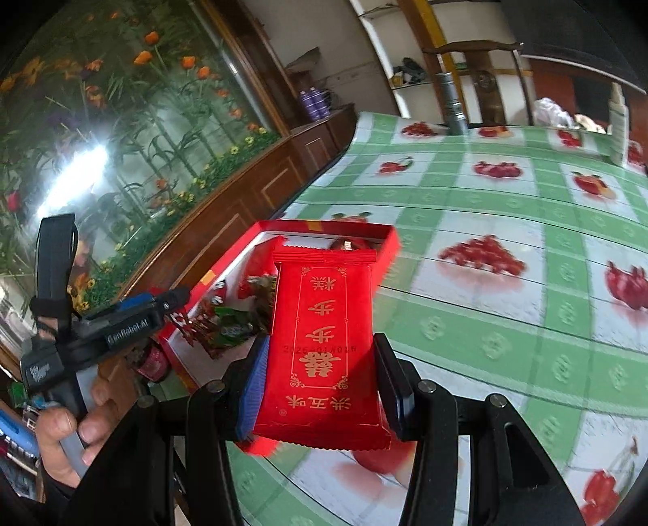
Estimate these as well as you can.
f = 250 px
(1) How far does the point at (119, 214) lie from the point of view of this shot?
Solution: 75.5 cm
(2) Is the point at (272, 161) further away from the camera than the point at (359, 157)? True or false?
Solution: true
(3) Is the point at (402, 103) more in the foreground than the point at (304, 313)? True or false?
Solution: false
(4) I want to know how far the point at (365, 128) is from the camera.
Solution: 55.9 cm
